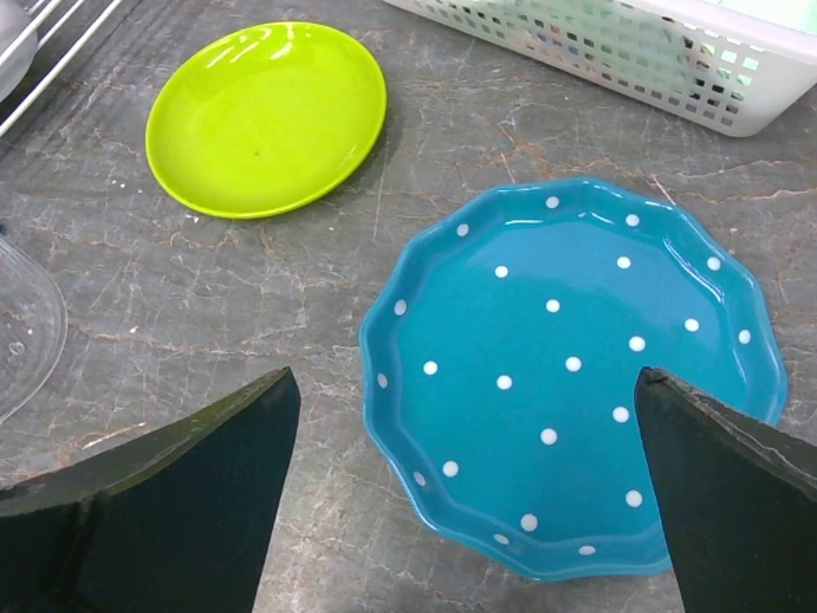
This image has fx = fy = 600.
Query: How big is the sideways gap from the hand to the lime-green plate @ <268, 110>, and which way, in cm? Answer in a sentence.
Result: The side-to-side move that centers the gripper on the lime-green plate @ <268, 110> is 12.9 cm left.
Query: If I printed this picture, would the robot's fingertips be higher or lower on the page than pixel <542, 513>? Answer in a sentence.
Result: The robot's fingertips are higher in the picture.
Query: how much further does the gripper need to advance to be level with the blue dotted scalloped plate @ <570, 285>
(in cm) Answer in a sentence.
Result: The gripper's remaining advance to be level with the blue dotted scalloped plate @ <570, 285> is 12.7 cm.
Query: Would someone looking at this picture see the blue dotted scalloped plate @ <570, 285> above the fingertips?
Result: Yes.
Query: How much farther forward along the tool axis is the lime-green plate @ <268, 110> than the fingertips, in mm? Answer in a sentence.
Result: Along the gripper's pointing direction, the lime-green plate @ <268, 110> lies ahead of the fingertips by 261 mm.
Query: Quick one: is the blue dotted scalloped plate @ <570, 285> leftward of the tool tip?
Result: no
